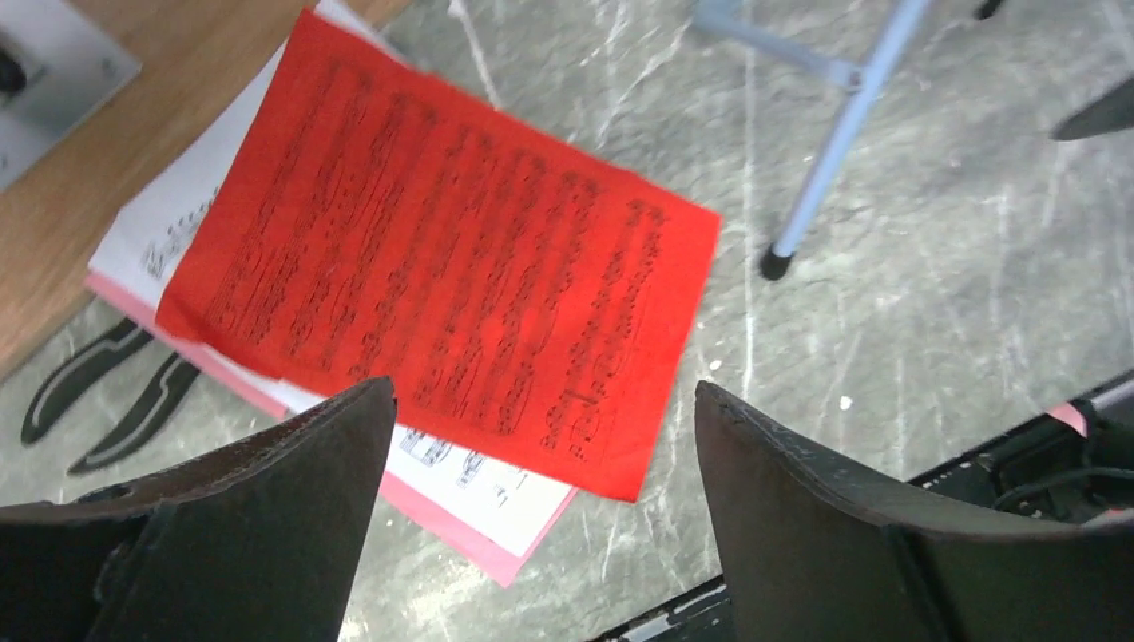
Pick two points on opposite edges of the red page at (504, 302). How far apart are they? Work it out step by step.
Actual size ~ 29.4 cm
Opposite edges: (232, 168), (671, 384)
Size in the image = sqrt((671 - 232)**2 + (384 - 168)**2) = 489 px
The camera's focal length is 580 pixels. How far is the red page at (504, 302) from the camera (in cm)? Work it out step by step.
Depth = focal length * actual size / size in the image = 580 * 29.4 / 489 = 34.9 cm
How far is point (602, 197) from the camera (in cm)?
38.7
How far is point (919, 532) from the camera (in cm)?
5.5
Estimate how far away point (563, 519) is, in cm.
37.0
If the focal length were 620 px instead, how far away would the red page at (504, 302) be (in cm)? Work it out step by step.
Depth = focal length * actual size / size in the image = 620 * 29.4 / 489 = 37.3 cm
